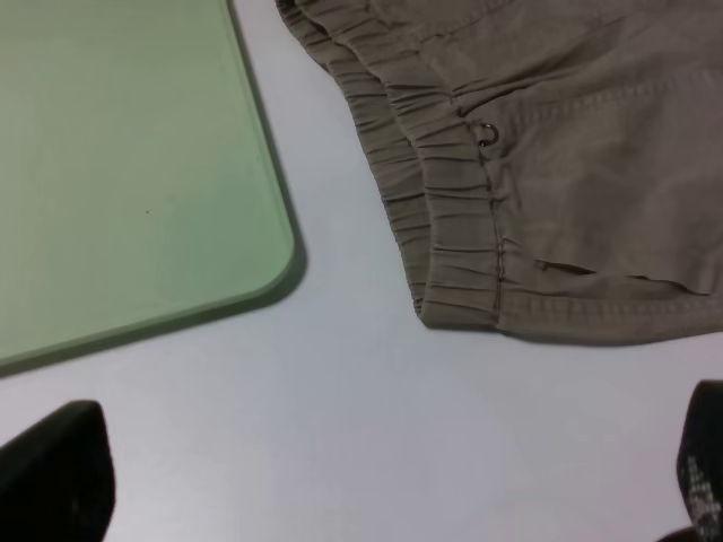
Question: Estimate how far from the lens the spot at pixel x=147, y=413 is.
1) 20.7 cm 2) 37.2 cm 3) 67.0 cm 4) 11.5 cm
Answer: 2

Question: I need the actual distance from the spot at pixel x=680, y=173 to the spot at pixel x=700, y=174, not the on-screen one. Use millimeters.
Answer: 12 mm

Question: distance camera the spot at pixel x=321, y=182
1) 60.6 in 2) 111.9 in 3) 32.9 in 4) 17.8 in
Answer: 4

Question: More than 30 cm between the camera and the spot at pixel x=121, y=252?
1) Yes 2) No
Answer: 1

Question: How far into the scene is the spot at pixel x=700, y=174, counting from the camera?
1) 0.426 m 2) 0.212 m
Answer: 1

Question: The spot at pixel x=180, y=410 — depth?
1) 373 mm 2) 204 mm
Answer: 1

